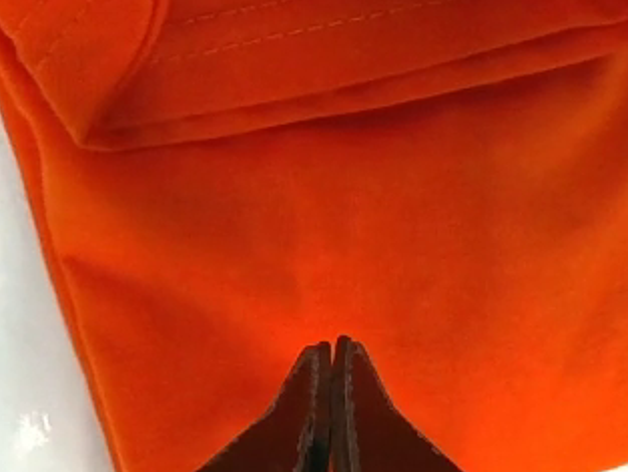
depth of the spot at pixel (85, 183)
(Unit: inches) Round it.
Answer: 6 in
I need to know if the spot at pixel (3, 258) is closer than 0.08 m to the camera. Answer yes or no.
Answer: No
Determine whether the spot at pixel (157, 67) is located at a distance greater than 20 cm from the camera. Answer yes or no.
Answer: No
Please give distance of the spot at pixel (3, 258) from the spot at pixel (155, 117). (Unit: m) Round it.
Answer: 0.05 m
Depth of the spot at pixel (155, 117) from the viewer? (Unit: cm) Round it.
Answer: 15 cm
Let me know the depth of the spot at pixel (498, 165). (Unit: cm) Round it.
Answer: 17 cm
